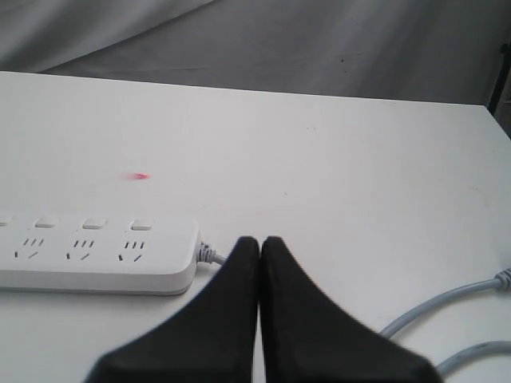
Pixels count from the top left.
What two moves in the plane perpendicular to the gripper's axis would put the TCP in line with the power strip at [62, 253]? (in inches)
Left by 6.0 in / down by 3.7 in
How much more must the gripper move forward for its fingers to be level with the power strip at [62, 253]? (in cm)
17.5 cm
